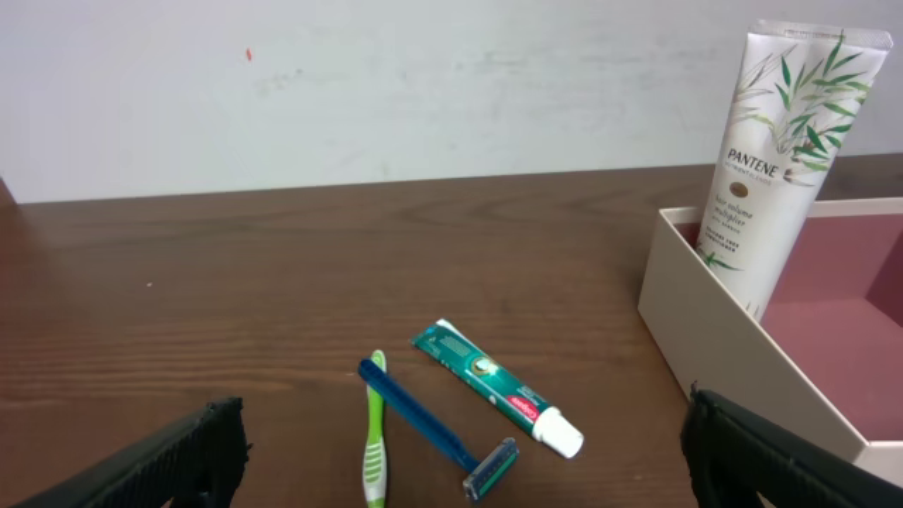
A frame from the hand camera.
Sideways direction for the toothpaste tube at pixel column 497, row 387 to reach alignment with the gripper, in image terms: left.
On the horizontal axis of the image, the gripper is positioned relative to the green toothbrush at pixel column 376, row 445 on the right.
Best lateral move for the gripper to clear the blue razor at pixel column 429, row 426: right.
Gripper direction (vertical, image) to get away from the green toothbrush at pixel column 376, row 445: up.
